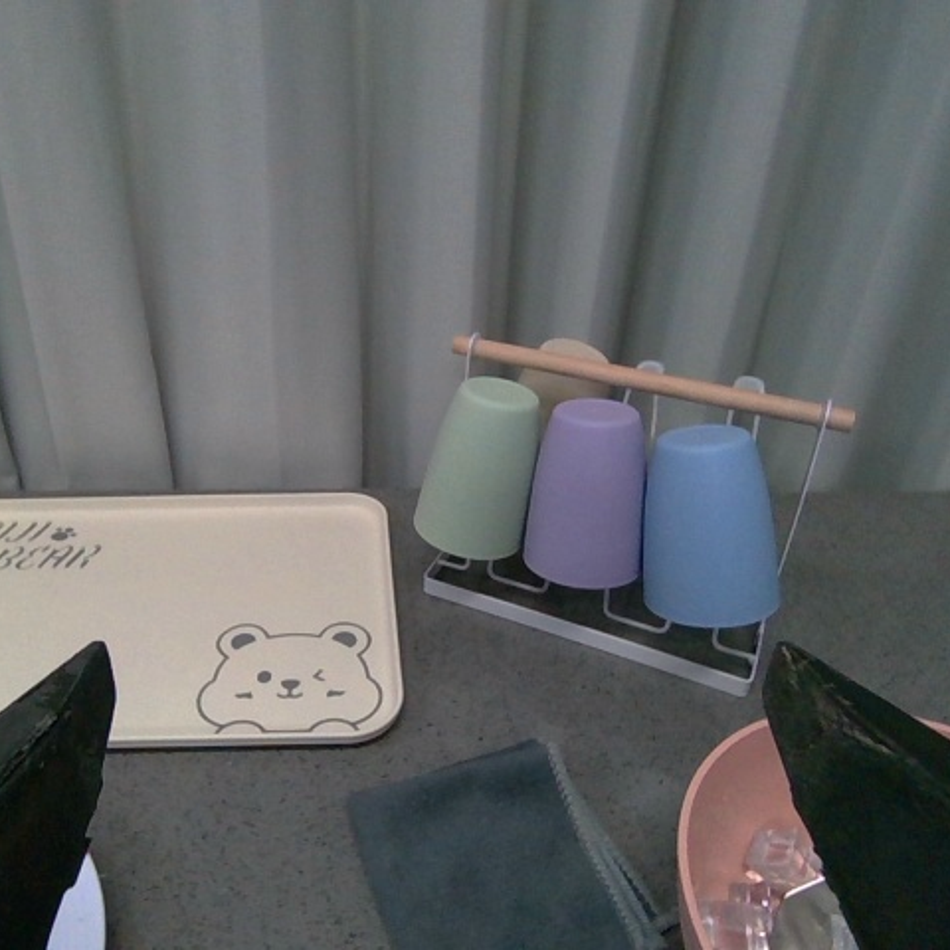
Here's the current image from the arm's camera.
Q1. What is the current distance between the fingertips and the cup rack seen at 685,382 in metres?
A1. 0.447 meters

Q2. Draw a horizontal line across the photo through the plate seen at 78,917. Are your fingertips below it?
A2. no

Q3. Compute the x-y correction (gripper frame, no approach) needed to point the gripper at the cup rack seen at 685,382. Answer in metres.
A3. right 0.195 meters, then down 0.121 meters

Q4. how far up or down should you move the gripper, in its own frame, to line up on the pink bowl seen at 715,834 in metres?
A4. down 0.236 meters

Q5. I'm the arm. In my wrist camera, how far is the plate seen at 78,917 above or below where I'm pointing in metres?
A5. down 0.265 meters

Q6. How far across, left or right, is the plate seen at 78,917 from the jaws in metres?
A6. left 0.131 meters

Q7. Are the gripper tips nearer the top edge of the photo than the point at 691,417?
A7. no

